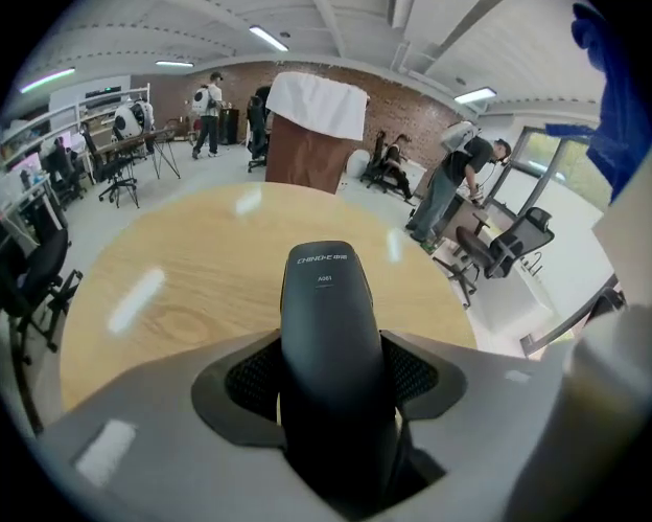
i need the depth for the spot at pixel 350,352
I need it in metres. About 0.086 m.
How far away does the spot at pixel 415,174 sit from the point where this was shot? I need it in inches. Close to 110.3 in.
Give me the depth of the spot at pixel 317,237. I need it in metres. That's 0.245 m.
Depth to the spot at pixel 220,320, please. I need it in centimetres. About 13.0 cm.
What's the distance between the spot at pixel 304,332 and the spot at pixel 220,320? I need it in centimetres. Around 9.5 cm.
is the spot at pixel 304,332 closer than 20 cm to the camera Yes
